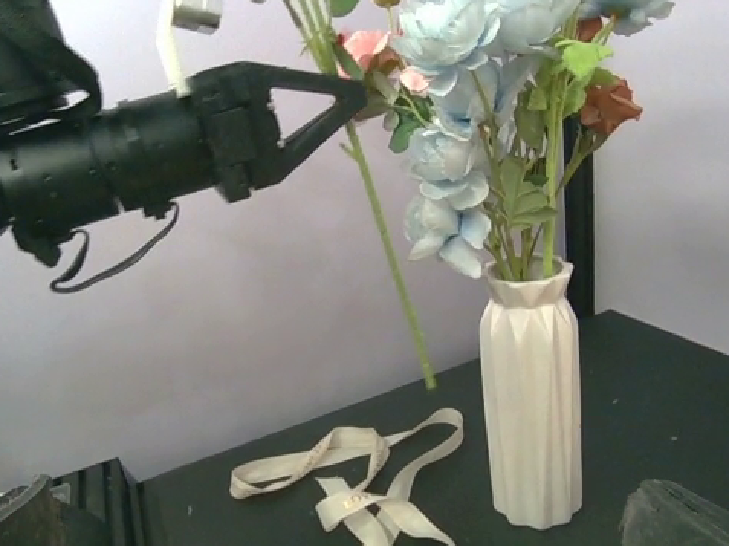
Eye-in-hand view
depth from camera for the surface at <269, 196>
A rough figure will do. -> 73 centimetres from the camera.
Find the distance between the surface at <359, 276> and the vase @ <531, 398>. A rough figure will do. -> It comes to 37 centimetres.
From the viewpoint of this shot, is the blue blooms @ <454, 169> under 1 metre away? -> yes
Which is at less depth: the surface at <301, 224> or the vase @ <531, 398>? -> The vase @ <531, 398> is closest.
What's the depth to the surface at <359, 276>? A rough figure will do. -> 81 centimetres, roughly.
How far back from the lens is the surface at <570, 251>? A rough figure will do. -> It's about 95 centimetres away.
